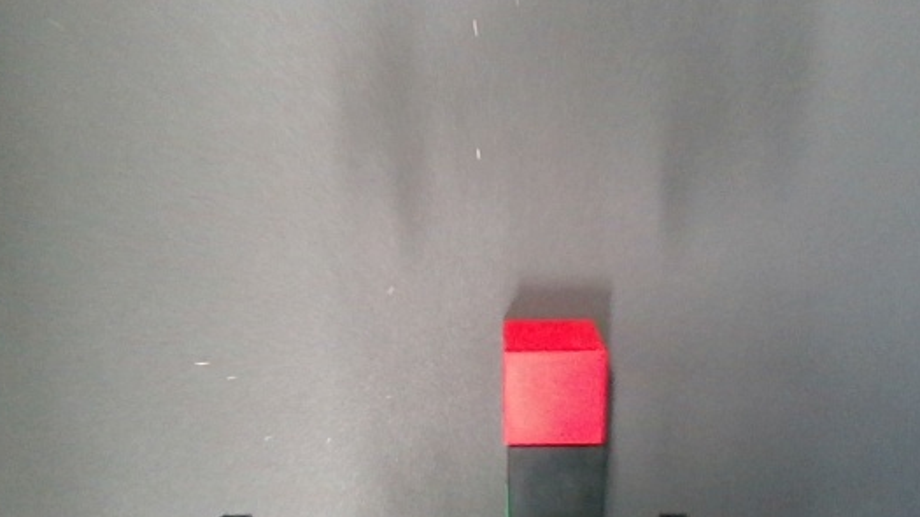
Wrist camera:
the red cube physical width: 3.5 centimeters
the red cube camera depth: 22.6 centimeters
